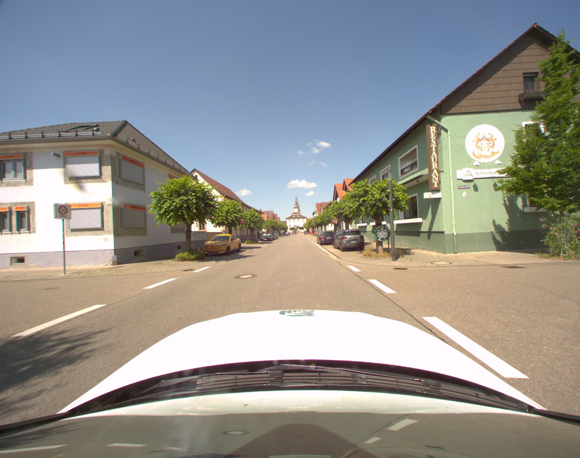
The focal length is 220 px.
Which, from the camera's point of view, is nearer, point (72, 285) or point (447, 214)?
point (72, 285)

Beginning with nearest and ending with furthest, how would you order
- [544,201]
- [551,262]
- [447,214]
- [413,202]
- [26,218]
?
1. [551,262]
2. [544,201]
3. [447,214]
4. [26,218]
5. [413,202]

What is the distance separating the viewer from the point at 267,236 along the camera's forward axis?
37.8 meters

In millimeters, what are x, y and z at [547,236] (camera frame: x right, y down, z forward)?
(10593, 366, 9083)

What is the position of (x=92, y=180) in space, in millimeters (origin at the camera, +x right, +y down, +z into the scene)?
(-11119, -2582, 12002)

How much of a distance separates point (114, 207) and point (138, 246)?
288 centimetres

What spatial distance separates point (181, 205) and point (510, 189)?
16.2 metres

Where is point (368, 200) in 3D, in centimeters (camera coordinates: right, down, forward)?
(409, -146, 1193)

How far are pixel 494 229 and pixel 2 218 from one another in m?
26.8

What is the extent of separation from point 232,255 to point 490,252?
51.6 ft

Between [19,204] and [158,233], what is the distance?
6798 mm

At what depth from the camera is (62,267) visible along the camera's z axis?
1177 cm

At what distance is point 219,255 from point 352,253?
9734mm

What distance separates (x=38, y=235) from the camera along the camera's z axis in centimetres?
1208

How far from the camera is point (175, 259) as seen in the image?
43.5ft

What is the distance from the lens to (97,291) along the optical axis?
6.32 metres

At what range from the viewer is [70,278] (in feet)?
30.2

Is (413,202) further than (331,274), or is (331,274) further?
(413,202)

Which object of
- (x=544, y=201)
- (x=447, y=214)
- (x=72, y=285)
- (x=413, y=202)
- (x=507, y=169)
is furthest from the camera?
(x=413, y=202)

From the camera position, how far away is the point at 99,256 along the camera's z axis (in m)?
12.0

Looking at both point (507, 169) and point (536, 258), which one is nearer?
point (536, 258)

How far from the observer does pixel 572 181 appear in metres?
8.13

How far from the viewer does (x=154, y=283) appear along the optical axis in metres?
7.16
